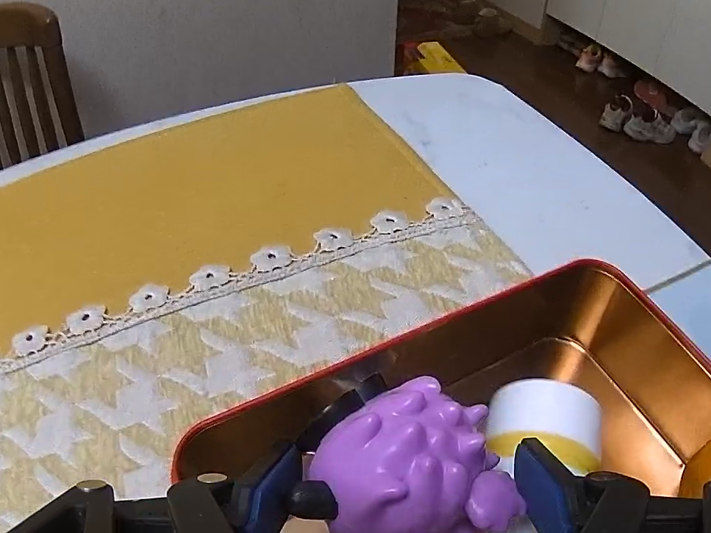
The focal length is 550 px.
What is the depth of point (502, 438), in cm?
17.7
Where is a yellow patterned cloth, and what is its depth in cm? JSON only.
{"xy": [203, 361], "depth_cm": 24.7}
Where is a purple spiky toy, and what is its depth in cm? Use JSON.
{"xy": [407, 470], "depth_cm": 12.3}
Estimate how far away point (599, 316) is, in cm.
23.0
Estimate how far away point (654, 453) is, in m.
0.222
